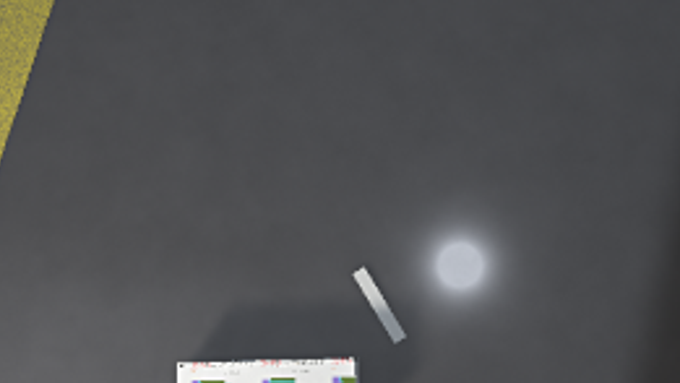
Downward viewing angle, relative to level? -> 79°
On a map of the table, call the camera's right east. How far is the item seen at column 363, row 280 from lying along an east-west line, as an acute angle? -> 59°
